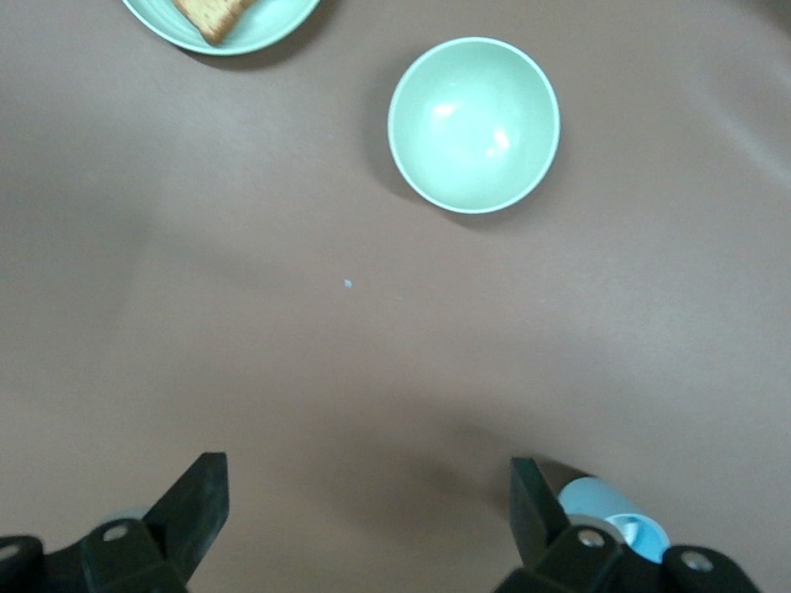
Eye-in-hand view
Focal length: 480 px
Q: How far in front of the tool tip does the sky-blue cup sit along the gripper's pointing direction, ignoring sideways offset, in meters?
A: 0.260 m from the fingertips.
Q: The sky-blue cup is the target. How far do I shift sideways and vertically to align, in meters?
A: 0.185 m right and 0.140 m down, then it's aligned.
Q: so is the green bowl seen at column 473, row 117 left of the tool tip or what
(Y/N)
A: N
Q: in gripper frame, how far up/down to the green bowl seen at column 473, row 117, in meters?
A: For the arm to point straight at the green bowl seen at column 473, row 117, its up/down shift in the end effector's frame is 0.199 m up.
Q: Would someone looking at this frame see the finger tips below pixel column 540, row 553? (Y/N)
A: N.
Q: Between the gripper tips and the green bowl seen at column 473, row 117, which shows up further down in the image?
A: In the image, the gripper tips appear further down.
